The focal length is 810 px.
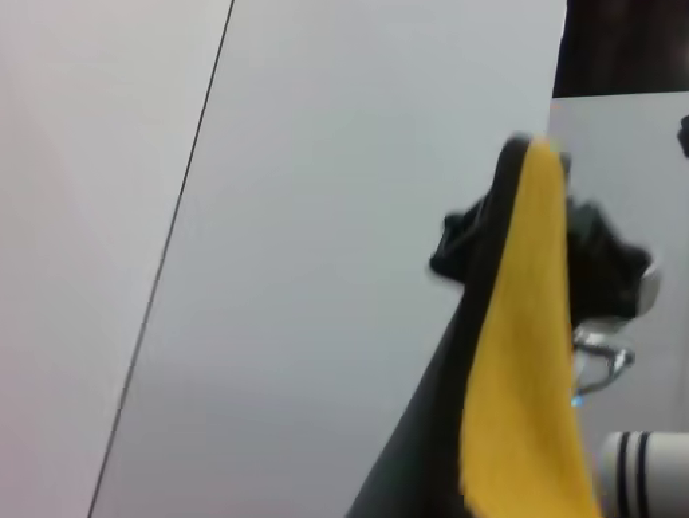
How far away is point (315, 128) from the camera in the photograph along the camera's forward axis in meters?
0.952

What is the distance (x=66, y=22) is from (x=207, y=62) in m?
0.292

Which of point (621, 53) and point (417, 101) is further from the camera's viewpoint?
point (621, 53)

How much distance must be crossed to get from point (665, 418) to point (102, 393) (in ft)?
2.822

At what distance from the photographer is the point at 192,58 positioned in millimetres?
944

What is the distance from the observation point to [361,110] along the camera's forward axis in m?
0.954

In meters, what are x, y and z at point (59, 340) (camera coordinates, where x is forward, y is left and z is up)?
(0.749, 0.256, -0.073)

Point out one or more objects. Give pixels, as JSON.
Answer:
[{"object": "towel", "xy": [518, 405]}]

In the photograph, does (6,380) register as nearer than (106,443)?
Yes

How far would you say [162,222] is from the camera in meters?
0.918

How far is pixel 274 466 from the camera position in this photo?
83.8 cm

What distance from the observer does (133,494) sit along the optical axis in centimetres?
83.9

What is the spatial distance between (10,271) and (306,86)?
43.2 centimetres

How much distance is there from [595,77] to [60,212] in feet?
11.796

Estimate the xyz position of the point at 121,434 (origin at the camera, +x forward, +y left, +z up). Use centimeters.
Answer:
(85.8, 23.1, -18.2)

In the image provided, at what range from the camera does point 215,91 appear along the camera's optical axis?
97.4 cm

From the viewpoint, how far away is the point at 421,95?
95.4cm
